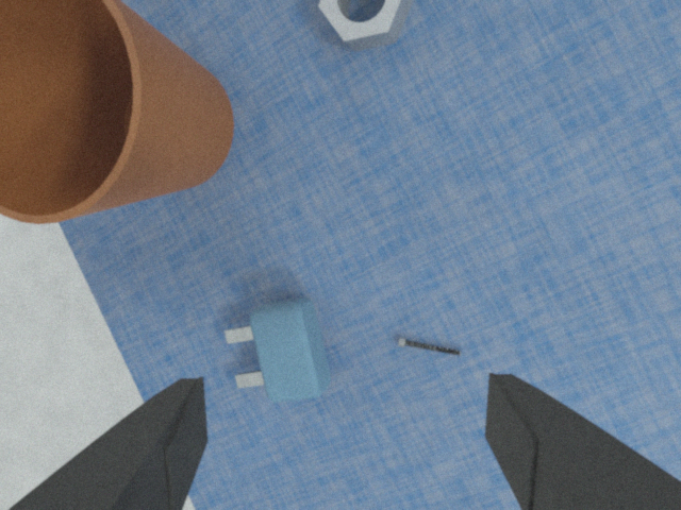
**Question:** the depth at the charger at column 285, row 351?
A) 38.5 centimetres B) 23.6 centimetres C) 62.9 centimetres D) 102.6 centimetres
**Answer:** B

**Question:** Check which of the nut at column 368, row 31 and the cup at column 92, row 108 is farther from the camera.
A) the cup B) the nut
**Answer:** A

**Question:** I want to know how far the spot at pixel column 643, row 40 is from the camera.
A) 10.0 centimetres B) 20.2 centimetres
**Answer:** B

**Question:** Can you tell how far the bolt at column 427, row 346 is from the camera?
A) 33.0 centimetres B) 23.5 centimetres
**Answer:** B

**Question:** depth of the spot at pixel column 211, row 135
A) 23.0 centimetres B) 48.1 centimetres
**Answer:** A

